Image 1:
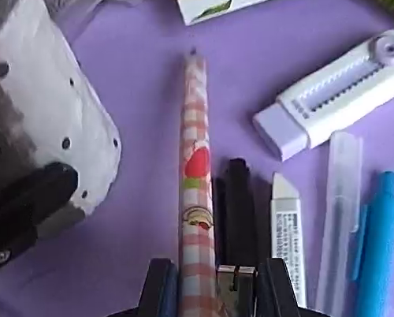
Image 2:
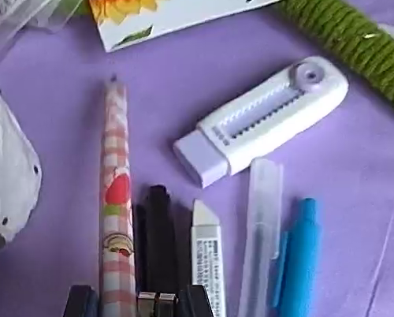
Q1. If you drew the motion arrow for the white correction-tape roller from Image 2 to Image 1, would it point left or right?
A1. right

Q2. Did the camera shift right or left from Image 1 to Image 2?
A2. right

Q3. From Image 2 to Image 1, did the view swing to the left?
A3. yes

